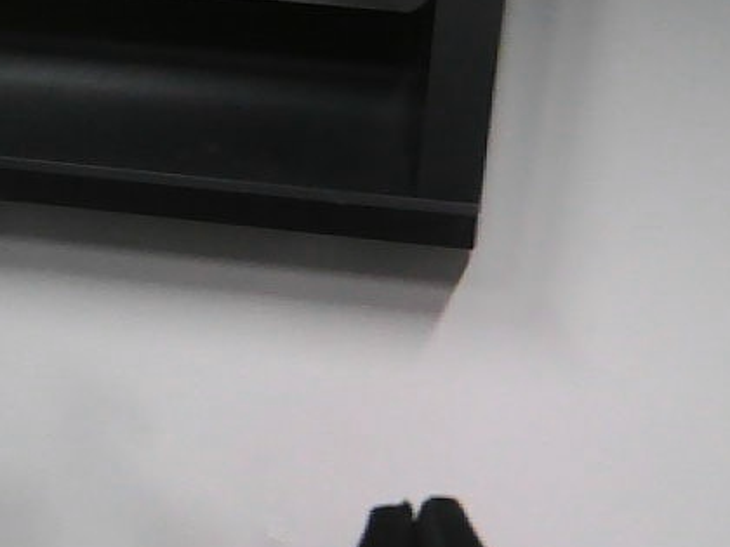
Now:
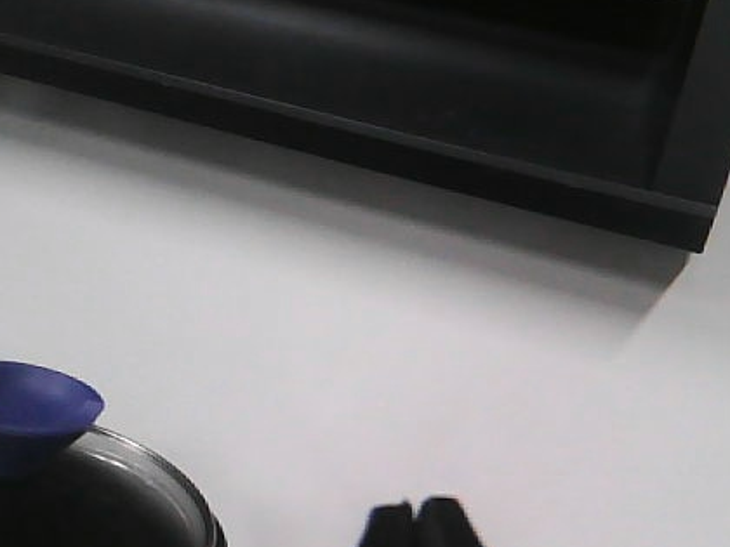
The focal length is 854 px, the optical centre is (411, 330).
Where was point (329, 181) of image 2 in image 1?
[105, 230]
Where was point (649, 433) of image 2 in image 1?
[463, 428]
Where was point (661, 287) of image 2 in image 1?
[448, 288]
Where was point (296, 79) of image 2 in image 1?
[48, 130]
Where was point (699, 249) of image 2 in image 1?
[471, 245]
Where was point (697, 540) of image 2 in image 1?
[524, 522]
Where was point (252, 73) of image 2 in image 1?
out of view
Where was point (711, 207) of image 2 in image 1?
[473, 205]
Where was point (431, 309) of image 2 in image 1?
[234, 344]
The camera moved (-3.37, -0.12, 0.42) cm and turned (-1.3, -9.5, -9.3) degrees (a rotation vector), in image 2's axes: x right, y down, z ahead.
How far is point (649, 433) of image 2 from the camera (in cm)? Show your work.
In image 1: (463, 428)
Lens distortion: small
With the camera's turn undone = (463, 428) rotated by (1.3, 9.5, 9.3) degrees = (591, 429)
Parallax in x = 591 - 649 = -58 px
Pixels from centre = 591 - 411 = 180 px
Depth = (focal length · move right - pixels from centre · move ahead) / parallax = (854 · (-3.37) - 180 · 0.42) / (-58) = (-2877.98 - 75.6) / (-58) = -2953.58 / (-58) = 50.9 cm
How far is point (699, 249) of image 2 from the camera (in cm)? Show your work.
In image 1: (471, 245)
Lens distortion: small
With the camera's turn undone = (471, 245) rotated by (1.3, 9.5, 9.3) degrees = (631, 246)
Parallax in x = 631 - 699 = -68 px
Pixels from centre = 631 - 411 = 220 px
Depth = (focal length · move right - pixels from centre · move ahead) / parallax = (854 · (-3.37) - 220 · 0.42) / (-68) = (-2877.98 - 92.4) / (-68) = -2970.38 / (-68) = 43.7 cm
